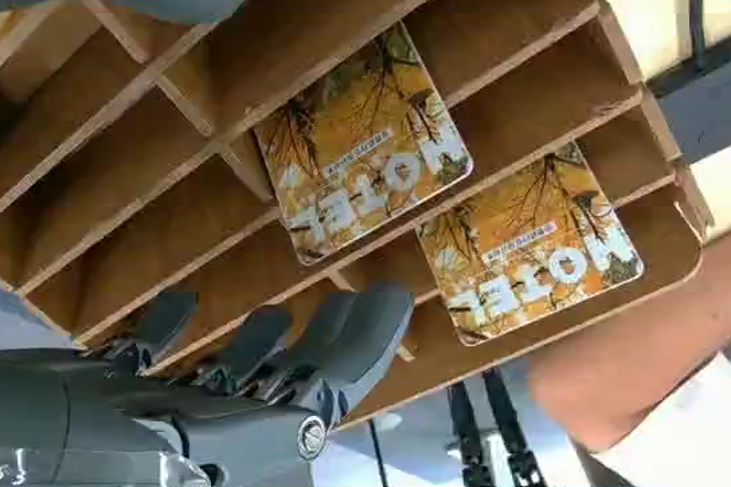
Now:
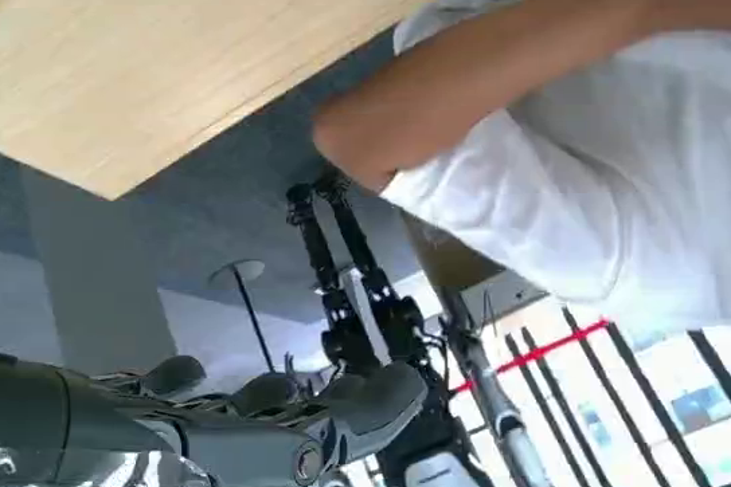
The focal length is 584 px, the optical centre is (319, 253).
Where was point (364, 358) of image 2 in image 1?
out of view
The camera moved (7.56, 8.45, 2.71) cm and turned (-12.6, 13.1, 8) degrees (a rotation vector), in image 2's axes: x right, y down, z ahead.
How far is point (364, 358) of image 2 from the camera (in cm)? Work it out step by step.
In image 1: out of view, so can't triangulate
Depth: about 202.4 cm
